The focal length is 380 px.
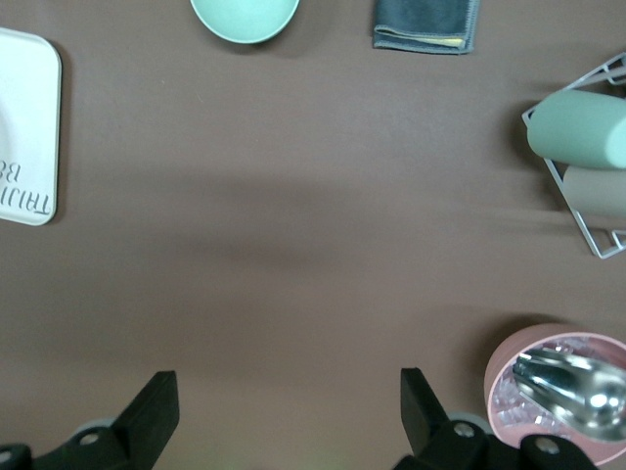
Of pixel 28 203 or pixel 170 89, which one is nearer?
pixel 170 89

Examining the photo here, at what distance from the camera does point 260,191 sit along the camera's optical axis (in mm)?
537

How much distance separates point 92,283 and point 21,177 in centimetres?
18.7

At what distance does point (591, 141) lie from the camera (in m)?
0.360

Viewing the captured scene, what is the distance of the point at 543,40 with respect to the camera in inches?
18.28

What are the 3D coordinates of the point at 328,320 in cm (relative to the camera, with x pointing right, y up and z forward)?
(1.9, -12.7, 57.2)

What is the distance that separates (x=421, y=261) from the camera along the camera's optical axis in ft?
1.771

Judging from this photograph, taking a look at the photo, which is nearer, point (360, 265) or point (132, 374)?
point (360, 265)

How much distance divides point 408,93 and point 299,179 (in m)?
0.182

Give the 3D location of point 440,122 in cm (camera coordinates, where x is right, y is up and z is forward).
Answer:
(16.5, 14.9, 49.6)

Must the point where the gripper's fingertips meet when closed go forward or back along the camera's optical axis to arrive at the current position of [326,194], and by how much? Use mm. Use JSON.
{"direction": "forward", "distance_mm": 366}

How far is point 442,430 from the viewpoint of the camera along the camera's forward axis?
0.350 feet

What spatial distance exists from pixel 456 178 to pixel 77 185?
546 mm

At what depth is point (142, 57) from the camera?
510mm

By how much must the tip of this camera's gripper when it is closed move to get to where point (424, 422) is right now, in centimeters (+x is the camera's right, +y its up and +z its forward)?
(4.4, 0.3, -4.8)

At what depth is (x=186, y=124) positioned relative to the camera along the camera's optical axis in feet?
1.722

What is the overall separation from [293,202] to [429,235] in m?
0.197

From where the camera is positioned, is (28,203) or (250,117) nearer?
(250,117)

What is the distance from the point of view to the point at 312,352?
1.924 feet

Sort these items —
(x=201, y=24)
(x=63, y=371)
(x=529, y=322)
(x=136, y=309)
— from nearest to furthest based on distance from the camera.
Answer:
1. (x=201, y=24)
2. (x=529, y=322)
3. (x=136, y=309)
4. (x=63, y=371)

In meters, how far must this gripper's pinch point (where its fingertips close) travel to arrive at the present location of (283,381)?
0.472

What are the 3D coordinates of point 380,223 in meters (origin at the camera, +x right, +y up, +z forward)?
(0.091, 0.018, 0.533)

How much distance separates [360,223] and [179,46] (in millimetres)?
342

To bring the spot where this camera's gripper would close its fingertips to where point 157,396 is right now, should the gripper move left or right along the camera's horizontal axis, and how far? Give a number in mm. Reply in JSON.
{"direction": "left", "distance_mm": 43}

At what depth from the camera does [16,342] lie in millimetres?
628

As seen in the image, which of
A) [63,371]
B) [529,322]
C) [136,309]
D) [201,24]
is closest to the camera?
[201,24]

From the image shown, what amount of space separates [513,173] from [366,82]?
0.230 m
